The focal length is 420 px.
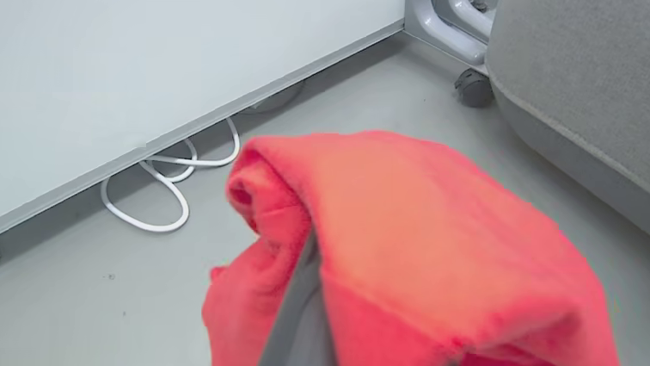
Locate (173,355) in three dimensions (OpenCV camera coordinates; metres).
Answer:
(-0.154, 0.176, 0.450)

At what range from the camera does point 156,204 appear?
0.578 metres

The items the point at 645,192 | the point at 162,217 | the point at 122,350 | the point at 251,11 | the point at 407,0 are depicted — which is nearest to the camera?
the point at 645,192

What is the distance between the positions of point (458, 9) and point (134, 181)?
1.868 feet

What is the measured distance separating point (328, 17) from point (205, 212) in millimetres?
310

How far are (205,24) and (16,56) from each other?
182mm

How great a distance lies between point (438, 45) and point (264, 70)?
0.278m

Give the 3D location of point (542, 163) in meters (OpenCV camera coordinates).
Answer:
(0.299, -0.027, 0.552)

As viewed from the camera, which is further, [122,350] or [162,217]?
[162,217]

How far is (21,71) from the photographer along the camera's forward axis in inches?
16.06

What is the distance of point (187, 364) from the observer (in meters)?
0.443

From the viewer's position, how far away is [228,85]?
1.807 ft

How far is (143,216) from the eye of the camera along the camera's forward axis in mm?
567

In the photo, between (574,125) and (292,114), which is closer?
(574,125)

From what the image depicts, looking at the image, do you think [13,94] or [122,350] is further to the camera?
[122,350]

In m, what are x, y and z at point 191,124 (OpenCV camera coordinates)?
(-0.171, -0.076, 0.557)

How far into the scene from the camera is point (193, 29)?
1.571ft

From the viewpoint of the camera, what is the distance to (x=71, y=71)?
1.423 ft

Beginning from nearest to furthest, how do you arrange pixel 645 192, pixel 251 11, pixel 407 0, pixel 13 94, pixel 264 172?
pixel 264 172
pixel 645 192
pixel 13 94
pixel 251 11
pixel 407 0

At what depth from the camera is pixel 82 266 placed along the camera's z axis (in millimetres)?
529

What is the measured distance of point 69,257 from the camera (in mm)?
539

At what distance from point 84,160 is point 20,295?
175 mm

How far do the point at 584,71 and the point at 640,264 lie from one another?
0.241m
